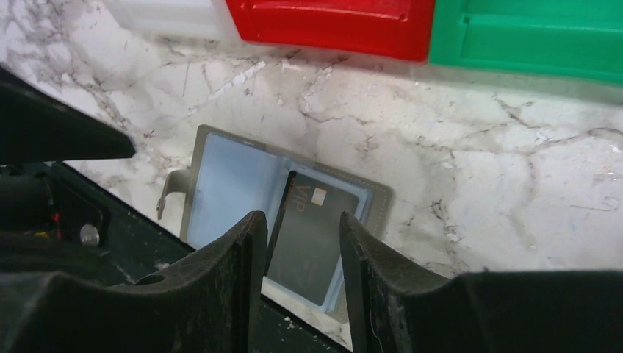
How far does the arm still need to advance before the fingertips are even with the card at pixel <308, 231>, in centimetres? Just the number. 3.5
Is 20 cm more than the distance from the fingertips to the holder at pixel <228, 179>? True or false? true
